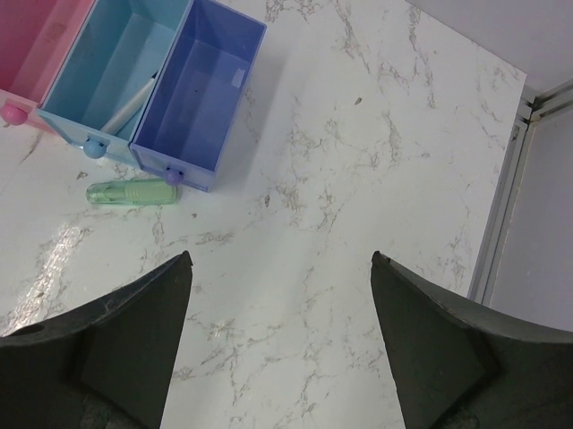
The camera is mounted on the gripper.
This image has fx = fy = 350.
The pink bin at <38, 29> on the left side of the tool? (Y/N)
Y
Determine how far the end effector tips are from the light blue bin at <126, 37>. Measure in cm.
Close to 35.6 centimetres.
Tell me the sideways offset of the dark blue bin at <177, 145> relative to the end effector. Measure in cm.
About 11.1 centimetres to the left.
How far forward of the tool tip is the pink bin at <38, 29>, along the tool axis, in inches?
11.6 inches.
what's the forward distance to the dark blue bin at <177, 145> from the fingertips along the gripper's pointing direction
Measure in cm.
Approximately 21.9 centimetres.
